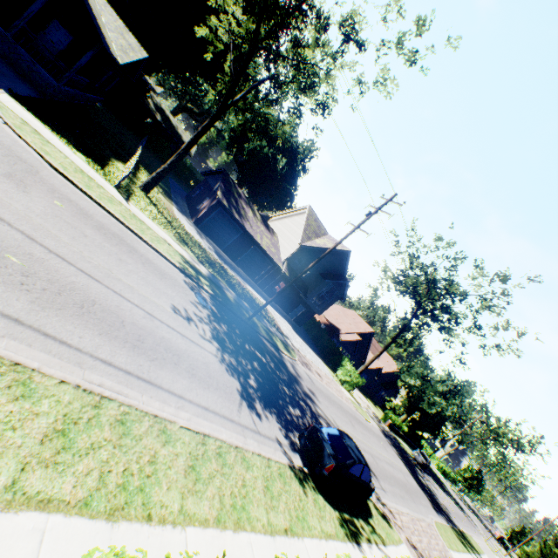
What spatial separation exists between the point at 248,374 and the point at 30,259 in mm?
8417

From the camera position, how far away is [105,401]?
5.16 m

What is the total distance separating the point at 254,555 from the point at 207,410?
10.7 ft

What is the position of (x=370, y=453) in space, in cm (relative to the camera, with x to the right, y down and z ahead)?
(666, 1266, 2020)

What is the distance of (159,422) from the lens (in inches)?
231

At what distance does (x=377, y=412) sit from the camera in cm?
4372

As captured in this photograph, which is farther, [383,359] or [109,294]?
[383,359]

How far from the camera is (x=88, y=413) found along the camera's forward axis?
472 centimetres

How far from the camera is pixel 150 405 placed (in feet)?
20.2

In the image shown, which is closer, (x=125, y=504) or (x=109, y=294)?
(x=125, y=504)

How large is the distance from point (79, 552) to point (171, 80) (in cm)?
9483

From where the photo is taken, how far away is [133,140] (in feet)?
107

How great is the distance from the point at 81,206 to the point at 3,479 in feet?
30.6

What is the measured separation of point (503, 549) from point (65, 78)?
98.4 meters

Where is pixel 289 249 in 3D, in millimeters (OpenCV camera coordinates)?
(1178, -3432, 32781)

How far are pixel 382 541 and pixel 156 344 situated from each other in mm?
11630

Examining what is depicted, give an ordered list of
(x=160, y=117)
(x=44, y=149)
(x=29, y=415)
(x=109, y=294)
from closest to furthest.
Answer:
(x=29, y=415) < (x=109, y=294) < (x=44, y=149) < (x=160, y=117)

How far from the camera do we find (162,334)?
336 inches

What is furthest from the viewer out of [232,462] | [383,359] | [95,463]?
[383,359]

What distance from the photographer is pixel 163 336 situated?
335 inches

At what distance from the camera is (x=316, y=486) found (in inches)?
378

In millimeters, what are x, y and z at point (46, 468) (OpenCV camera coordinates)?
(-3094, 2525, 3715)

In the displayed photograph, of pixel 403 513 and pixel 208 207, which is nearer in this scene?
pixel 403 513
